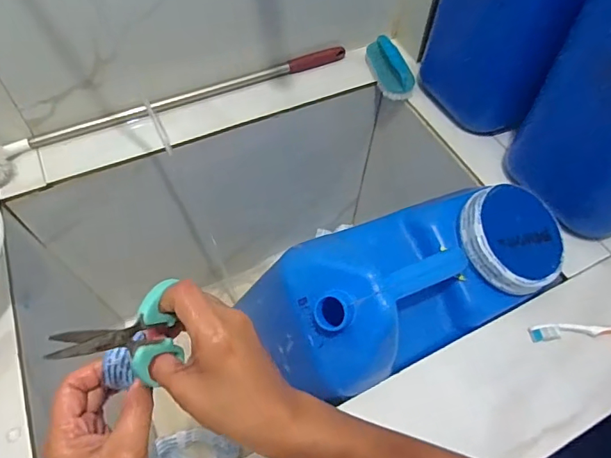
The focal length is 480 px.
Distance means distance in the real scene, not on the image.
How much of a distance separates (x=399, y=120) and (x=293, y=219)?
0.303m

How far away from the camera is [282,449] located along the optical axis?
0.316 metres

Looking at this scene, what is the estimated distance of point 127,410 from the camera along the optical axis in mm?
319

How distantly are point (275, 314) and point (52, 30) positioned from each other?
0.429 metres

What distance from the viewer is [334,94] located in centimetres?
74.0

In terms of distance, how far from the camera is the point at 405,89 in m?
0.711

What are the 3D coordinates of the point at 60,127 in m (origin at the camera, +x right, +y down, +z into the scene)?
(-0.342, -0.143, 0.657)

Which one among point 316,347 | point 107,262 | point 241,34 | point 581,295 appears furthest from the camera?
point 107,262

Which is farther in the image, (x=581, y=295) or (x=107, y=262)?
(x=107, y=262)

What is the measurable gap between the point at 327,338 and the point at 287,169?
0.492 meters

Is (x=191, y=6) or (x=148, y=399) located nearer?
(x=148, y=399)

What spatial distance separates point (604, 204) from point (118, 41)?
623 mm

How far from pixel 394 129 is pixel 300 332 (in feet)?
1.457

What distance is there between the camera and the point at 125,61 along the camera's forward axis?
0.612 metres

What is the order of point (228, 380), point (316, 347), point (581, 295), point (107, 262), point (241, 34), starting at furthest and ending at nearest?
point (107, 262), point (241, 34), point (581, 295), point (316, 347), point (228, 380)

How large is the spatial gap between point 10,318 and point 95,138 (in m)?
0.265

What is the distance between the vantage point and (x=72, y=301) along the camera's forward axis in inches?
28.94

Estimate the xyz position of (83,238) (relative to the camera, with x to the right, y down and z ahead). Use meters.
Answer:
(-0.357, 0.013, 0.771)

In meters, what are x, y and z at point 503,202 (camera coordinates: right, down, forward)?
(0.224, -0.031, 0.538)

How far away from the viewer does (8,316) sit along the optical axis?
52.9cm

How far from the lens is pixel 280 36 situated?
0.693 metres

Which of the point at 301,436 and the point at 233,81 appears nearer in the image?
the point at 301,436

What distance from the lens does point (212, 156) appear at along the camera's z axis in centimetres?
78.5
